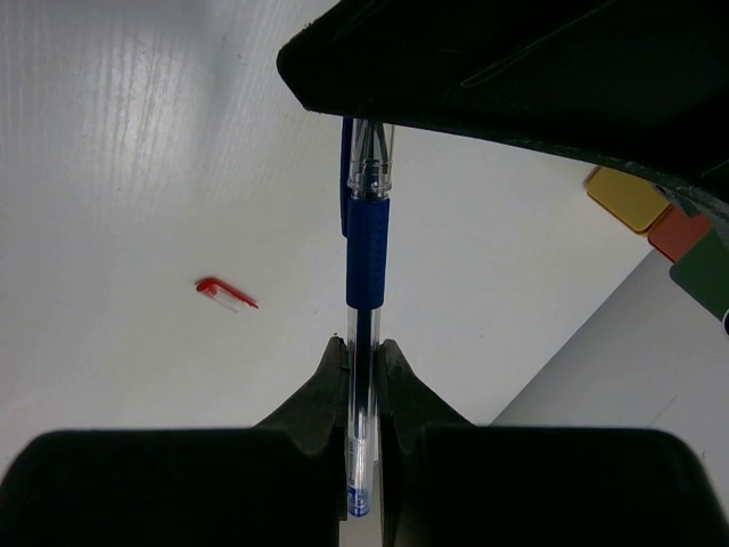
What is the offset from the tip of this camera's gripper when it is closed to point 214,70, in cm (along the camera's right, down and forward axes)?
(-7.5, -12.4, 6.9)

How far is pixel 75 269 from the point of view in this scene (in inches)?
10.07

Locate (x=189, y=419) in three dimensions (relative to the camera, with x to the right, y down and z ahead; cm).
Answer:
(-16.5, 12.7, 40.2)

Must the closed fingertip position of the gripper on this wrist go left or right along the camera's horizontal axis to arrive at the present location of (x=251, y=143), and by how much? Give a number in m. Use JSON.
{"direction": "left", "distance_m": 0.065}

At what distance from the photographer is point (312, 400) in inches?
3.55

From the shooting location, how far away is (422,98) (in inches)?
3.45

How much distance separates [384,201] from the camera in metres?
0.109

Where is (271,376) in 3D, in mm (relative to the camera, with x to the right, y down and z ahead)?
(-92, 89, 410)

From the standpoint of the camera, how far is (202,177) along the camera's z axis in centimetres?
25.2

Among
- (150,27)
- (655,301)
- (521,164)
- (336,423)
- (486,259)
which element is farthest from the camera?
(655,301)

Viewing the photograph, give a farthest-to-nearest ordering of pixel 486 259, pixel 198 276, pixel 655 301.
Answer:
pixel 655 301 > pixel 486 259 > pixel 198 276

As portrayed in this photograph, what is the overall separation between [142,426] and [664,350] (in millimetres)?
663

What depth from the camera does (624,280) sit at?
67.4 centimetres

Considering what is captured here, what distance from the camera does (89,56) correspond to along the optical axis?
192mm

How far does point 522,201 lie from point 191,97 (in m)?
0.282

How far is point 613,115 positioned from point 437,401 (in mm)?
66

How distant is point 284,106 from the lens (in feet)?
0.804

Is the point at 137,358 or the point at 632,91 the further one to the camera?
the point at 137,358

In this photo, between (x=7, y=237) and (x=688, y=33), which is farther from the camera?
(x=7, y=237)

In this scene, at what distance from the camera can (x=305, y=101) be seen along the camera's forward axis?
0.090 m

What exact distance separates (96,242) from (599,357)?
0.701 m

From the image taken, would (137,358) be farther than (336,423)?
Yes

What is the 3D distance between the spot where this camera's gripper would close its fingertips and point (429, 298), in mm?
293

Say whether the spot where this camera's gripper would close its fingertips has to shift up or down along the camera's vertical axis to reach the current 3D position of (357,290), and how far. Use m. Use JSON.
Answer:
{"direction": "up", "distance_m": 0.019}

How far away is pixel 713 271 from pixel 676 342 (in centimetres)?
45.5

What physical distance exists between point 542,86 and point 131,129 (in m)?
0.206

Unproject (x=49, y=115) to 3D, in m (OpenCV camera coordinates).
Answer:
(-0.146, -0.074, 0.201)
